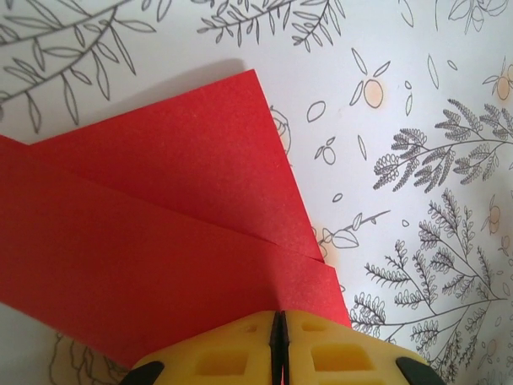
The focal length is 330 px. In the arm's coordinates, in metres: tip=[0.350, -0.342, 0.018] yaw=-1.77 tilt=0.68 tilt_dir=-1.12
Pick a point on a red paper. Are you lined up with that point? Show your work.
Red paper: pixel (132, 276)
Going straight down, the gripper lands at: (276, 321)
Error right in the picture ≈ -0.039 m
Error up in the picture ≈ 0.020 m
Picture right, in the arm's axes = (cos(yaw), sin(yaw)) = (cos(-1.77), sin(-1.77)) = (-0.198, -0.980)
Picture up, in the arm's axes = (-sin(yaw), cos(yaw)) = (0.980, -0.198)
Move = error right · picture right + error up · picture up = -0.039 · (-0.198, -0.980) + 0.020 · (0.980, -0.198) = (0.027, 0.034) m
Goal = tip + move = (0.350, -0.342) + (0.027, 0.034) = (0.377, -0.308) m
Distance to move = √(0.027² + 0.034²) = 0.043 m
Lined up (within 0.02 m)? 0.043 ≥ 0.02, so no
